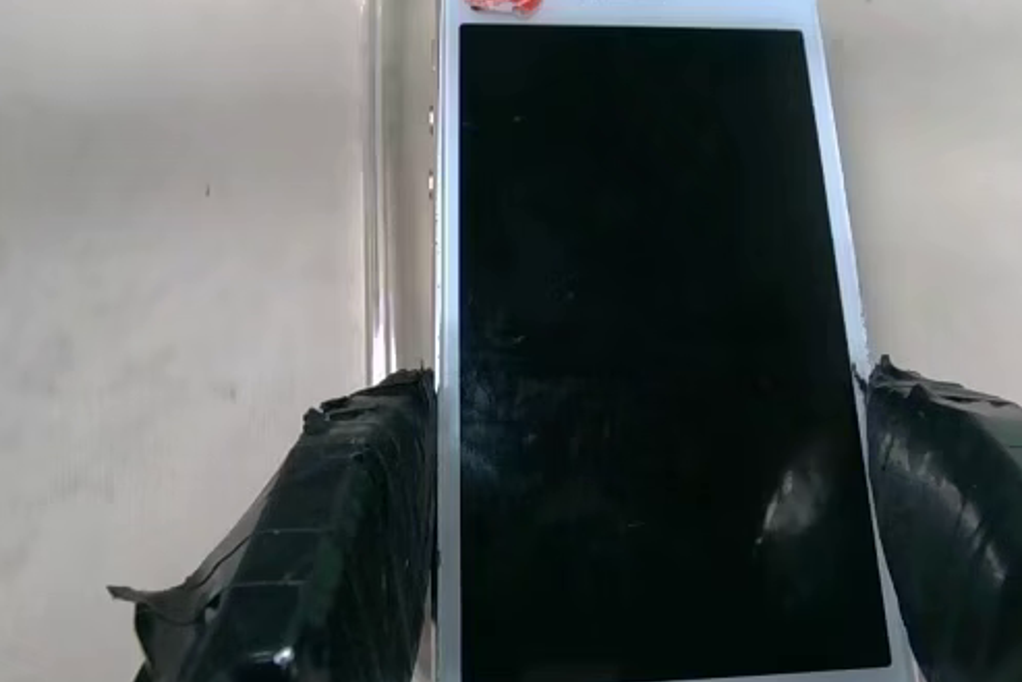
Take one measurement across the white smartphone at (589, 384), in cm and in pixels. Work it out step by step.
True span ≈ 5.2 cm
Endpoints: (438, 384), (855, 384)
Apparent span = 855 - 438 = 417 px
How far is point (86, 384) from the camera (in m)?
0.108
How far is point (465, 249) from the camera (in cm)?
10.5
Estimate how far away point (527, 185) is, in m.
0.108
